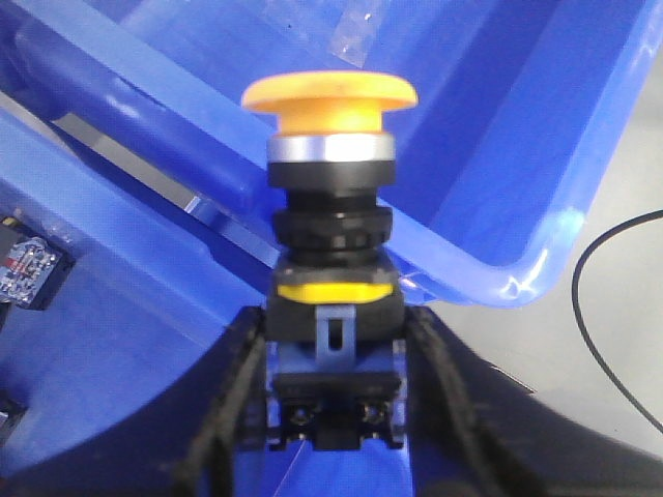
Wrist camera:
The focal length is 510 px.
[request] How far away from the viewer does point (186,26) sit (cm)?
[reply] 37.5 cm.
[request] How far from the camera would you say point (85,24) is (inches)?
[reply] 7.3 in.
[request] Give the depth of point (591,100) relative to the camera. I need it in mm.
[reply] 230 mm.
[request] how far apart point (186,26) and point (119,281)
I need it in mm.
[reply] 192 mm.
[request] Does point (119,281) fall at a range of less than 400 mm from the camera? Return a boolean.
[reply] True
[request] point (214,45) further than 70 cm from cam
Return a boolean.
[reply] False
